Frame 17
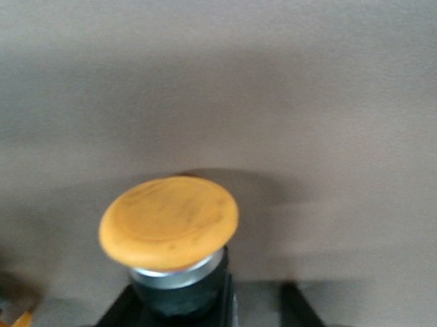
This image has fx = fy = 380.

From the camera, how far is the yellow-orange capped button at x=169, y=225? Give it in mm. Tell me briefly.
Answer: Maybe 104 mm.
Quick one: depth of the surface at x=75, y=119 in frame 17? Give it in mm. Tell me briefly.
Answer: Close to 126 mm.
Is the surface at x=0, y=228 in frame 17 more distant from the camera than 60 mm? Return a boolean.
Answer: true
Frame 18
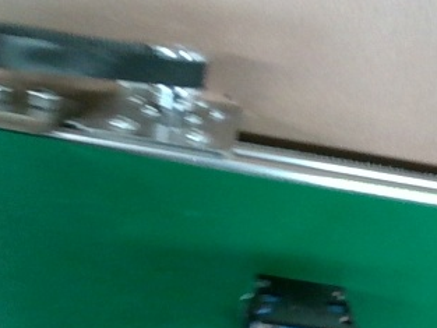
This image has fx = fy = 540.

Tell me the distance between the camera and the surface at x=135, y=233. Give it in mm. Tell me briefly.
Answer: The camera is 186 mm from the surface at x=135, y=233.
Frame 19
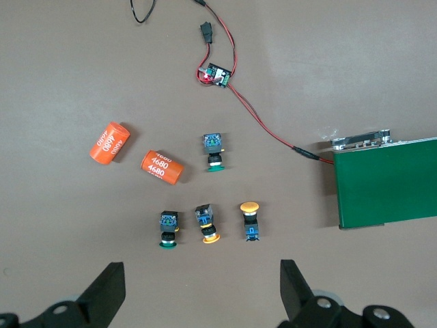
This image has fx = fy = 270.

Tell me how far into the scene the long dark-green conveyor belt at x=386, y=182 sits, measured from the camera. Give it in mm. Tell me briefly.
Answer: Close to 494 mm.
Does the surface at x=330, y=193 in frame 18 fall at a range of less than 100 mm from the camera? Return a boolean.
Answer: false
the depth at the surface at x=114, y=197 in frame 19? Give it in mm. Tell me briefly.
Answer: About 599 mm.
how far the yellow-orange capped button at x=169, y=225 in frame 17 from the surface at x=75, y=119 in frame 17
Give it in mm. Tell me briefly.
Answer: My estimate is 52 mm.
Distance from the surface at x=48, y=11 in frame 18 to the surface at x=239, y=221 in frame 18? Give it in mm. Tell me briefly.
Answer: 123 mm or so.
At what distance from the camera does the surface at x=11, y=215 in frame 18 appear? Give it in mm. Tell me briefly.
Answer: Its depth is about 187 mm.
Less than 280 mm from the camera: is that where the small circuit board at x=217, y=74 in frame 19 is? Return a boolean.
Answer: false
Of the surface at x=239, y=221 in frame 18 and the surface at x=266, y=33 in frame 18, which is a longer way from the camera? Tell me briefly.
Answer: I'd go with the surface at x=266, y=33 in frame 18.
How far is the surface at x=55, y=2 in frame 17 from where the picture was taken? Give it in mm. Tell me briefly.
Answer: Somewhere near 113 mm.
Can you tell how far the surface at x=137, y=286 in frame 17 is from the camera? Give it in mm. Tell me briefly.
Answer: The surface at x=137, y=286 in frame 17 sits about 110 mm away.
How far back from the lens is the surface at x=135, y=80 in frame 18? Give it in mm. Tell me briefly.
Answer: Its depth is about 199 mm.
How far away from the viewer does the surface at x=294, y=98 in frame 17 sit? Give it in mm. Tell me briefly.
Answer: About 118 mm from the camera.
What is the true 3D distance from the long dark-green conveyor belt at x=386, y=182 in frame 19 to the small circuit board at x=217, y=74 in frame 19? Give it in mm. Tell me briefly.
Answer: Somewhere around 387 mm.
